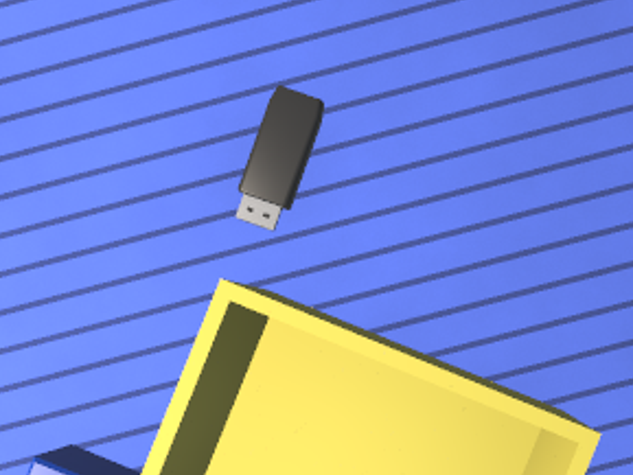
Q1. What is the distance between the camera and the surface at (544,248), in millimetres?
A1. About 319 mm

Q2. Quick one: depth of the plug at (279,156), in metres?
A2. About 0.324 m

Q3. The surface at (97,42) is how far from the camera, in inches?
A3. About 13.6 in

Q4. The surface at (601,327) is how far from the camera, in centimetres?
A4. About 31.4 cm

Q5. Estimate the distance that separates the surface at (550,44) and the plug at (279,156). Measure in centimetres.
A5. About 10.4 cm

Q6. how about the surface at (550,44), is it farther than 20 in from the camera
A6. No

